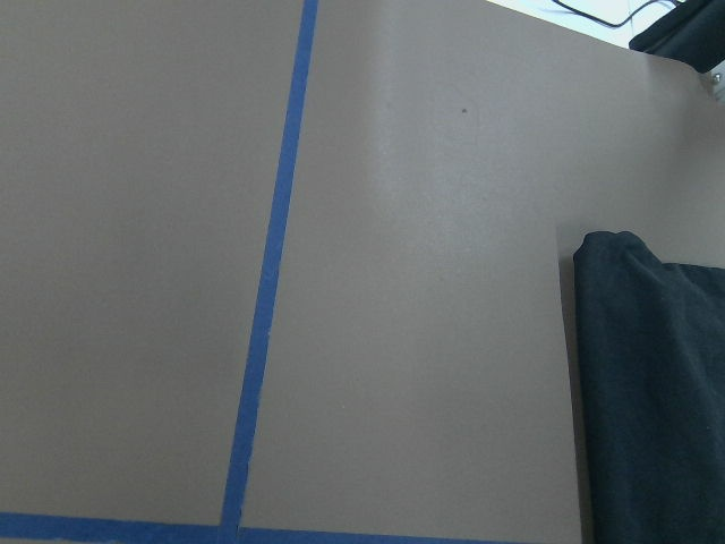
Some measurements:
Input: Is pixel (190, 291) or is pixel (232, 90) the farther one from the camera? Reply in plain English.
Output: Of pixel (190, 291) and pixel (232, 90), the one with the larger depth is pixel (232, 90).
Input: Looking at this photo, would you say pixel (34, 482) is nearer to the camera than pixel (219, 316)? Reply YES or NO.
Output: YES
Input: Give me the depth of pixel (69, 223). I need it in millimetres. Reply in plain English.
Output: The distance from the camera to pixel (69, 223) is 273 mm.
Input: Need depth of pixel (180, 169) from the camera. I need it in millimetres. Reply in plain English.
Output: Pixel (180, 169) has a depth from the camera of 301 mm.
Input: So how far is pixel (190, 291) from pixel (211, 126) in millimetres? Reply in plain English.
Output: Straight-line distance, pixel (190, 291) to pixel (211, 126): 104 mm.
